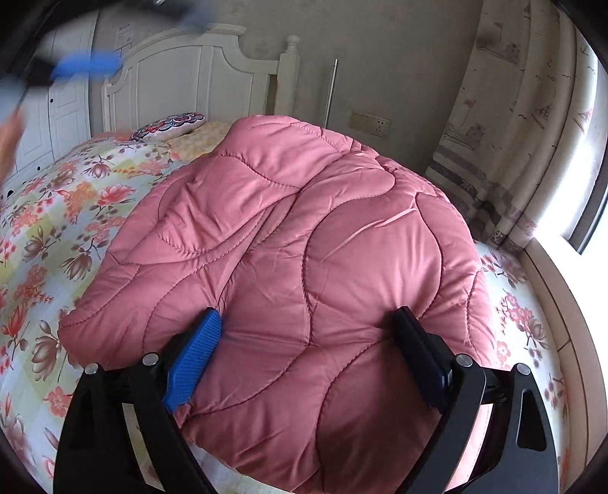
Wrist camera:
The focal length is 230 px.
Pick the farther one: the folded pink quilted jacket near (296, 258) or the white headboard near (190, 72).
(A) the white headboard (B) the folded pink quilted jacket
(A)
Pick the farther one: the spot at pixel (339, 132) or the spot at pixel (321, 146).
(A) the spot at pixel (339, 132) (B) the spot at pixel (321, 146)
(A)
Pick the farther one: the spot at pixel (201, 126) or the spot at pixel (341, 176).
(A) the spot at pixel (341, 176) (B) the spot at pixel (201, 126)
(B)
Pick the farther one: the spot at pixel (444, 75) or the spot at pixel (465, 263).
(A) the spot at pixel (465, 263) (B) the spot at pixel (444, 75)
(B)
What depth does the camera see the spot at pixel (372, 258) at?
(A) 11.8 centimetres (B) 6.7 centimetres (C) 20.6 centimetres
(A)
